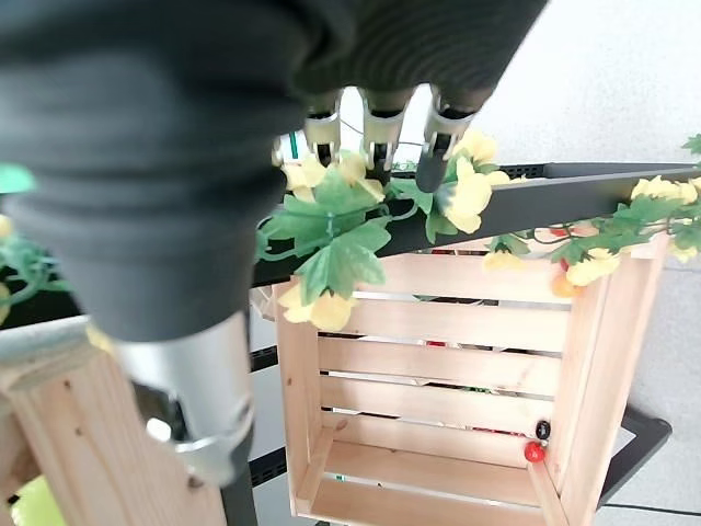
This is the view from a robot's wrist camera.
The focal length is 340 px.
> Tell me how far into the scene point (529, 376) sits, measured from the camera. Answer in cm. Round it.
about 55 centimetres
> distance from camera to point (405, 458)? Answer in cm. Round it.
about 59 centimetres
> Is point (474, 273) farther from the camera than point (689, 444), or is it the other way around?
point (689, 444)
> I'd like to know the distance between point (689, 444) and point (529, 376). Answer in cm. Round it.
about 45 centimetres
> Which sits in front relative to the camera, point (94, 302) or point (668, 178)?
point (94, 302)
